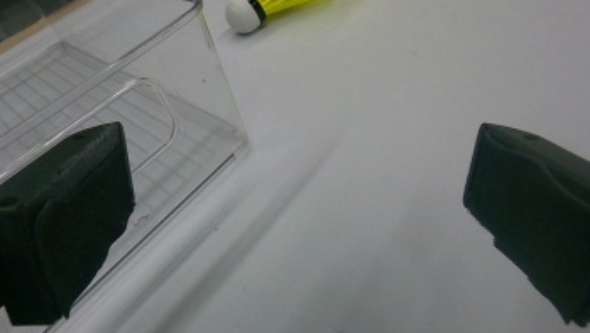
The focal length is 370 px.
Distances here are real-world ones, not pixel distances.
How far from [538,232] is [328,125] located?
12.8cm

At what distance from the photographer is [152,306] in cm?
14.3

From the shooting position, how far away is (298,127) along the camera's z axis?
19.6 centimetres

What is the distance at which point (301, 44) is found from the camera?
24.8cm

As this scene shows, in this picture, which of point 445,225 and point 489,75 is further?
point 489,75

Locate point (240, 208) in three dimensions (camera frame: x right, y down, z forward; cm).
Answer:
(-2.5, 1.9, 16.8)

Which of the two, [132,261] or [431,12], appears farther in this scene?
[431,12]

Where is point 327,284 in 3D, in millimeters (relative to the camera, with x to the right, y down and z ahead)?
(12, 44, 138)

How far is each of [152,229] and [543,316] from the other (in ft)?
0.496

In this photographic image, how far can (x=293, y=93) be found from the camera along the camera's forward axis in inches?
8.49

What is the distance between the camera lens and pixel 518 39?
0.696 feet

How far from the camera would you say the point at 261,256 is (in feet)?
0.493

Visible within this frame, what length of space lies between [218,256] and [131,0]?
0.422 ft

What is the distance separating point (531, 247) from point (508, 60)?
6.39 inches

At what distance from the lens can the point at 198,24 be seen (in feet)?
0.443

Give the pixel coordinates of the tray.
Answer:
(68,78)

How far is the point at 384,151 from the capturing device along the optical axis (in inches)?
6.92

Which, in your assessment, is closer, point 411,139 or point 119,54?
point 411,139
